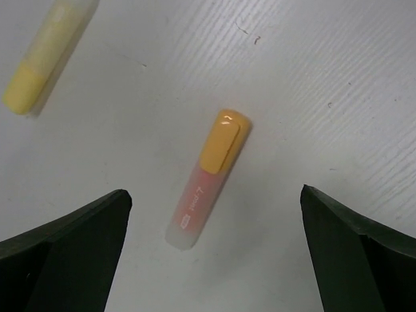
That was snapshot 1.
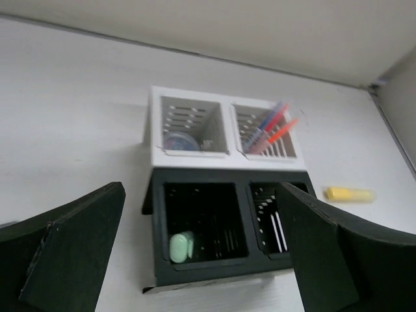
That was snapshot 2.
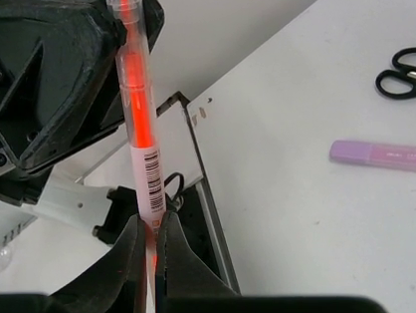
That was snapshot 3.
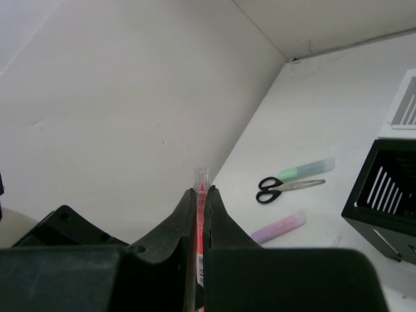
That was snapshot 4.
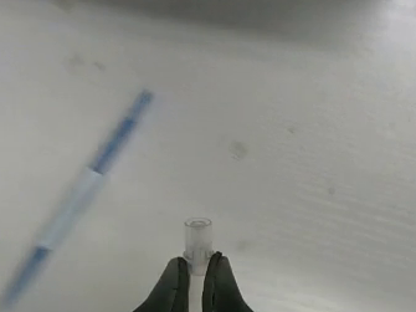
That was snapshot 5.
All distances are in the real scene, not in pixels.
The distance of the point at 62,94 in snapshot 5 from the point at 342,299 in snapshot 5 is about 169 millimetres.
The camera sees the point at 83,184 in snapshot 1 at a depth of 283 millimetres.
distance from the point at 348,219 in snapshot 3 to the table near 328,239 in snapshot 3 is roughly 29 millimetres
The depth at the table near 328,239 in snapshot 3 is 429 millimetres.
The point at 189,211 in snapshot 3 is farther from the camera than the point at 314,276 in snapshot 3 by 149 millimetres.
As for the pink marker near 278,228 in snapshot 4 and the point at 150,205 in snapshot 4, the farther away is the point at 150,205 in snapshot 4.
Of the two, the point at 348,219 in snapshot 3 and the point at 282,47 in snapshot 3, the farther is the point at 282,47 in snapshot 3.
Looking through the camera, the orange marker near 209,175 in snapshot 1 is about 234 millimetres away.
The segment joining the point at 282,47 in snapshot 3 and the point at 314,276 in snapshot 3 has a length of 357 millimetres.
